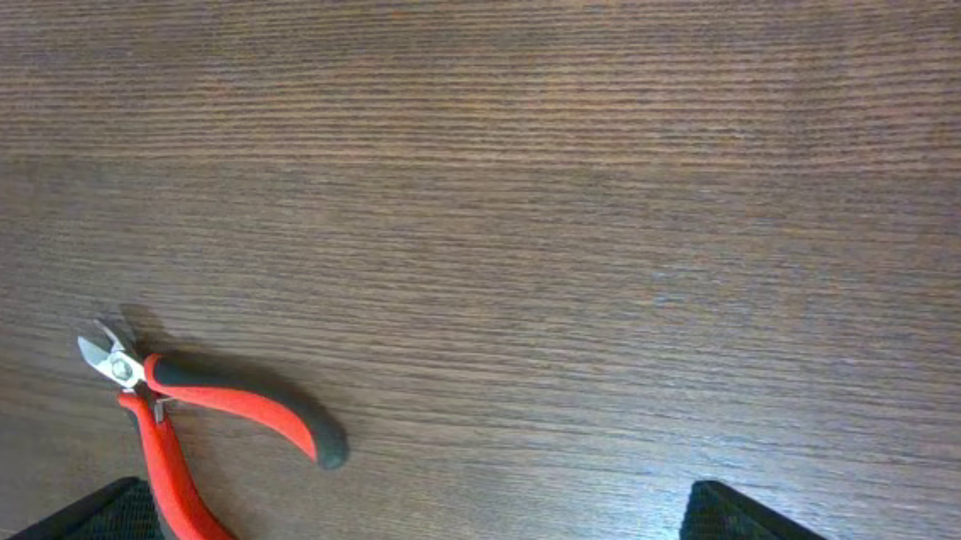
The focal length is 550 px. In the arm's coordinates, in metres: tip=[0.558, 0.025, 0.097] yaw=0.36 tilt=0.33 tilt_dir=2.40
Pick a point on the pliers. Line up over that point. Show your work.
Pliers: pixel (153, 379)
Spot straight below the gripper: (459, 363)
Offset right in the image ~ -0.113 m
Offset up in the image ~ -0.009 m
Image right, in the arm's axes = (cos(yaw), sin(yaw)) = (cos(0.36), sin(0.36)) = (0.936, 0.352)
Image up, in the arm's axes = (-sin(yaw), cos(yaw)) = (-0.352, 0.936)
Move = offset right * image right + offset up * image up = -0.113 * (0.936, 0.352) + (-0.009) * (-0.352, 0.936) = (-0.103, -0.048) m
Target = tip + move = (0.558, 0.025) + (-0.103, -0.048) = (0.455, -0.023) m
Distance to move = sqrt((-0.103)**2 + (-0.048)**2) = 0.114 m
Lined up to begin with (within 0.02 m)? 0.114 >= 0.02, so no
